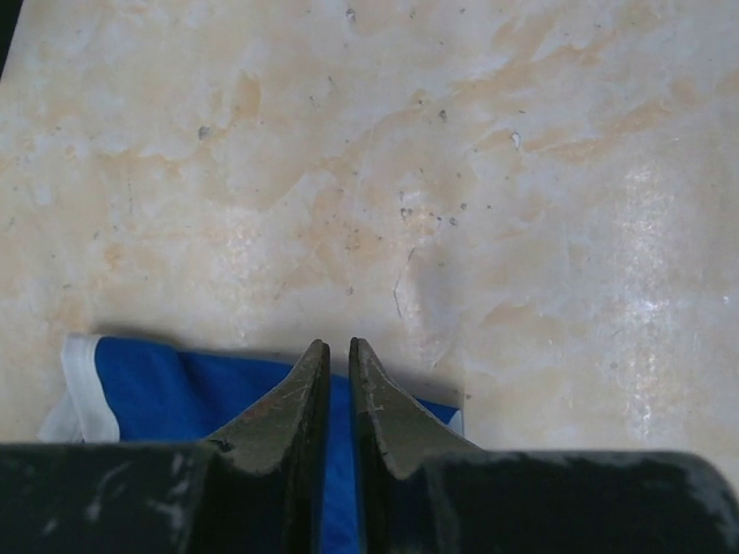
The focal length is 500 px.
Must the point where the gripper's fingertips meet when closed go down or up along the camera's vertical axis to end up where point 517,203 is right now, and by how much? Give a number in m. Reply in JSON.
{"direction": "up", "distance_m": 0.050}

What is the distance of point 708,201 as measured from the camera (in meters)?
0.181

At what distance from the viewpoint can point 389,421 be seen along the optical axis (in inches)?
3.36

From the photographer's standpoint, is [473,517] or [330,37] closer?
[473,517]

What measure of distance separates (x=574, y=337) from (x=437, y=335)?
5.5 cm

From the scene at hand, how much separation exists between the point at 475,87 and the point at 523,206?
50mm

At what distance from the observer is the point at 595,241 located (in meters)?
0.194

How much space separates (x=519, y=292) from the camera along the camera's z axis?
20.5cm

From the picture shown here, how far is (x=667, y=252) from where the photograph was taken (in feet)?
0.615

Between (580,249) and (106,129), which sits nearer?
(580,249)

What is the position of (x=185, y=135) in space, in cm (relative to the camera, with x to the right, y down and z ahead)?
(-8.8, -6.7, 23.5)

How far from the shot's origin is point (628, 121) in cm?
18.4

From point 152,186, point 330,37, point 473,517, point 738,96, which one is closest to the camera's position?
point 473,517

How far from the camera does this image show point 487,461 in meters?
0.033

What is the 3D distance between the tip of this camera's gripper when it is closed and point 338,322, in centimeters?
8.1

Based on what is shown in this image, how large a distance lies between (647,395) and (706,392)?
0.020 meters

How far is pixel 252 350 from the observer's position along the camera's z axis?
0.245 meters

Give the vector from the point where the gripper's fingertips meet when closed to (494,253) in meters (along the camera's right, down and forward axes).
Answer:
(0.059, -0.031, 0.056)

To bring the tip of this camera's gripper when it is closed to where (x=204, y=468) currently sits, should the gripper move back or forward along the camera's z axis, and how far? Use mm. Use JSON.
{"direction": "back", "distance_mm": 110}

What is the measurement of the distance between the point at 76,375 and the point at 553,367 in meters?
0.229

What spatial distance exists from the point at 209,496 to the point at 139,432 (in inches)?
9.51

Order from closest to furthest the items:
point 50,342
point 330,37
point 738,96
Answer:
point 738,96
point 330,37
point 50,342

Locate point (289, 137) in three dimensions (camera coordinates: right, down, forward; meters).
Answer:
(-0.036, -0.062, 0.221)

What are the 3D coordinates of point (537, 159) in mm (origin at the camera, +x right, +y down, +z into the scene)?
(65, -45, 194)

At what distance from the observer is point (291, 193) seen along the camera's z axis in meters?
0.225

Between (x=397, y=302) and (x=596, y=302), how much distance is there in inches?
3.13
